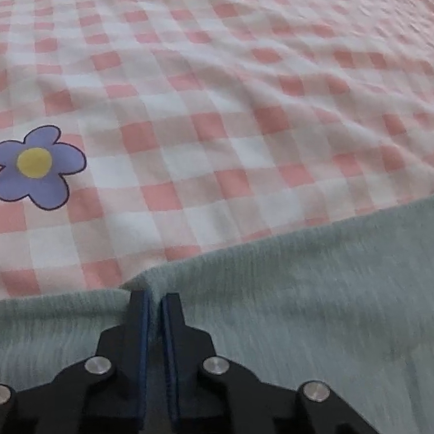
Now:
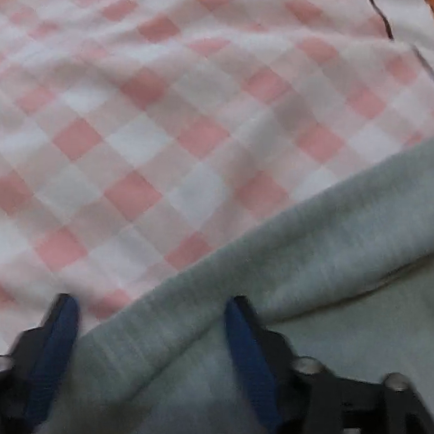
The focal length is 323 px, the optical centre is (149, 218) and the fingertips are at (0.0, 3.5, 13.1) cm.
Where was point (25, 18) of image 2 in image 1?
[184, 19]
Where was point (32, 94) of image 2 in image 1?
[183, 77]
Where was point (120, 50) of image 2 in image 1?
[263, 84]
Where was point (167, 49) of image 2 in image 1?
[297, 103]
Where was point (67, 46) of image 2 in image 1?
[221, 59]
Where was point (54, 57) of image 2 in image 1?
[210, 61]
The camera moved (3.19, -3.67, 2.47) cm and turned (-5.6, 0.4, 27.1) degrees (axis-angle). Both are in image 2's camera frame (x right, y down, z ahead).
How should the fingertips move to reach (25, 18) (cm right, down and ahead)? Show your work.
In image 1: (184, 19)
Lens distortion: too large to triangulate
Estimated depth ≈ 17.4 cm
Right of the camera ≈ -8.3 cm
Down from the camera ≈ -13.3 cm
From the fingertips = (right, down, depth) - fingertips = (-8.3, -13.3, 17.4) - (0.0, 3.5, 13.1) = (-8.3, -16.8, 4.3) cm
Is that point where the fingertips would close? no
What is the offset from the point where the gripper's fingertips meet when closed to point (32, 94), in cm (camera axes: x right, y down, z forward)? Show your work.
In image 1: (183, 77)
Lens distortion: too large to triangulate
Estimated depth ≈ 14.2 cm
Right of the camera ≈ -5.7 cm
Down from the camera ≈ -6.0 cm
From the fingertips = (right, down, depth) - fingertips = (-5.7, -6.0, 14.2) - (0.0, 3.5, 13.1) = (-5.7, -9.5, 1.1) cm
Is that point where the fingertips would close? no
